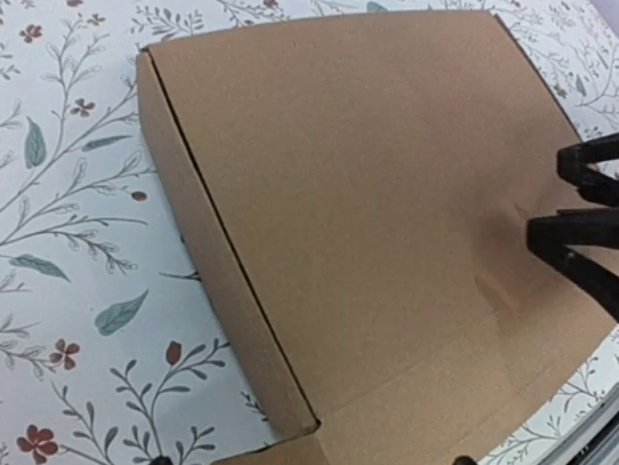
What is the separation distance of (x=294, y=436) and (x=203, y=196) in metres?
0.103

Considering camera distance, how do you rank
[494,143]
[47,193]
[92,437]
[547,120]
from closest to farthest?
[92,437] < [47,193] < [494,143] < [547,120]

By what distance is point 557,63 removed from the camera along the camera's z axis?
41.7 cm

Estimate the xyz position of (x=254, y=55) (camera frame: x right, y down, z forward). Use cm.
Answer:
(-2.6, -8.6, 20.8)

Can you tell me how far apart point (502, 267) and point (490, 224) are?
2.2 cm

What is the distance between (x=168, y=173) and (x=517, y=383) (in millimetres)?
195

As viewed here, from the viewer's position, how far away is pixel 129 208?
227 millimetres

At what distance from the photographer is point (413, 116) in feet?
0.737

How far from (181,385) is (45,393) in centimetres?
6.8

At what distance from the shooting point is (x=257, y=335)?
172mm

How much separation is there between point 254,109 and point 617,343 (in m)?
0.327

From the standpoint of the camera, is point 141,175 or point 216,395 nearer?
point 216,395

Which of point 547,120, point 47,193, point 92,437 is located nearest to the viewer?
point 92,437

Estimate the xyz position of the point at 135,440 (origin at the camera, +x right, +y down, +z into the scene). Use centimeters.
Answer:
(-8.2, 9.7, 18.7)

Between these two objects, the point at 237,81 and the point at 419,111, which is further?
the point at 419,111

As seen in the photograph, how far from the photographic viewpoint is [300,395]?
0.520ft

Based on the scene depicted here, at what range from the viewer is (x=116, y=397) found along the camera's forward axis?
192mm

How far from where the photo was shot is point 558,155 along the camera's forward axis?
192 mm

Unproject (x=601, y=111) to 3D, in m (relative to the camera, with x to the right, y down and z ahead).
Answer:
(0.318, -0.135, 0.416)

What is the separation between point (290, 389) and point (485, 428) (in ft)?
0.304

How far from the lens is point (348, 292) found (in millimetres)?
177

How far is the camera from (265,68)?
20.7 cm

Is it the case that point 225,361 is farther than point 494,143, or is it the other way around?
point 494,143
